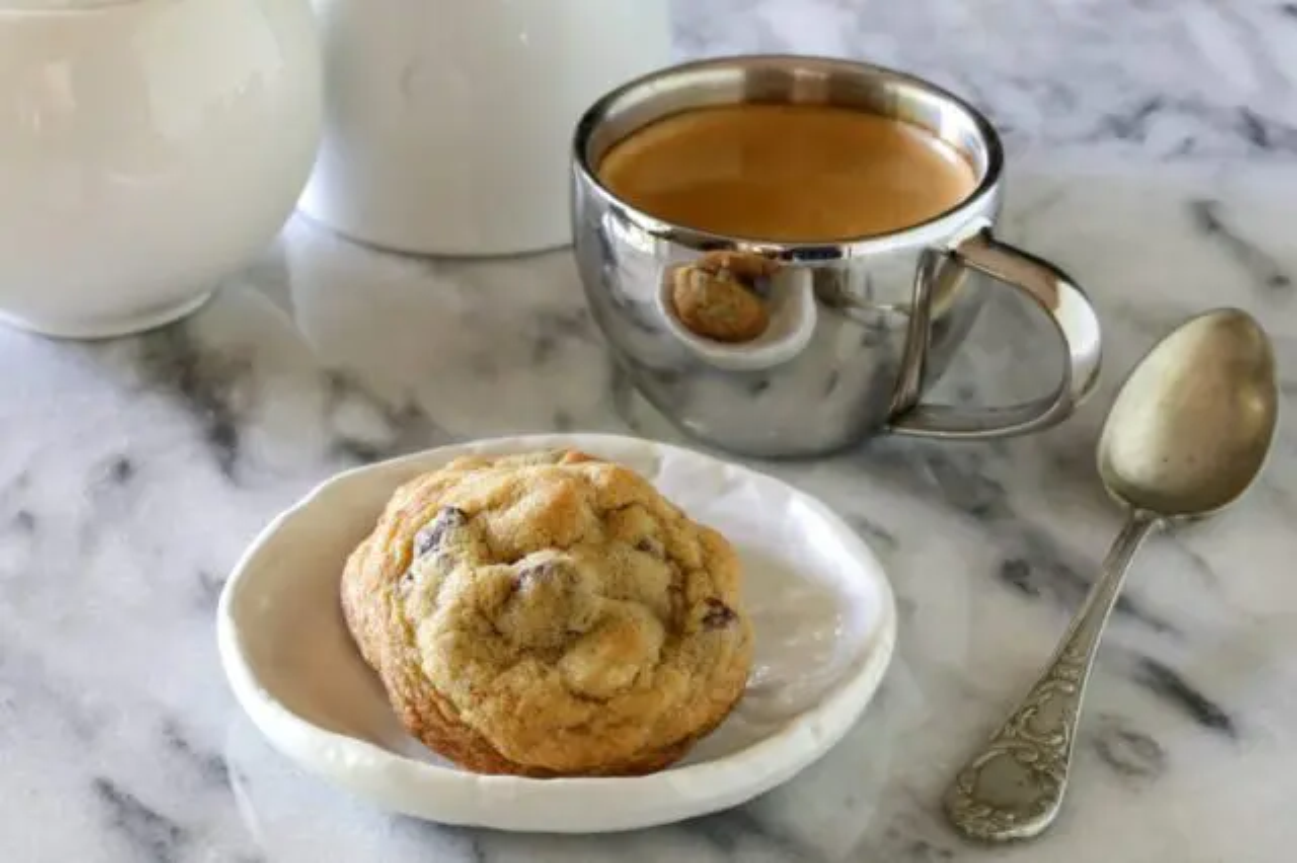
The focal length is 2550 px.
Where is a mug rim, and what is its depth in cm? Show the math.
Pixel: (795, 248)
Opposite edges: (572, 150), (998, 187)
Apparent size = sqrt((998 - 572)^2 + (187 - 150)^2) = 428 px
Physical size: about 8.3 cm
Depth = focal length * physical size / apparent size = 2550 * 8.3 / 428 = 49.5 cm
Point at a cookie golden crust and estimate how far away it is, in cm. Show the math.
Pixel: (550, 618)
Opposite edges: (347, 566), (748, 667)
Apparent size = sqrt((748 - 347)^2 + (667 - 566)^2) = 414 px
Physical size: about 7.1 cm
Depth = focal length * physical size / apparent size = 2550 * 7.1 / 414 = 43.7 cm
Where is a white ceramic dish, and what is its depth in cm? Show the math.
Pixel: (722, 770)
Opposite edges: (223, 661), (892, 637)
Apparent size = sqrt((892 - 223)^2 + (661 - 637)^2) = 669 px
Physical size: about 12.0 cm
Depth = focal length * physical size / apparent size = 2550 * 12.0 / 669 = 45.7 cm
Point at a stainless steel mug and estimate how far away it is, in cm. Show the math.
Pixel: (815, 288)
Opposite edges: (572, 203), (1095, 369)
Apparent size = sqrt((1095 - 572)^2 + (369 - 203)^2) = 549 px
Physical size: about 11.0 cm
Depth = focal length * physical size / apparent size = 2550 * 11.0 / 549 = 51.1 cm
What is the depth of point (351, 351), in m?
0.566
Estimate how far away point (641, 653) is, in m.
0.436
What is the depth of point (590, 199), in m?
0.511
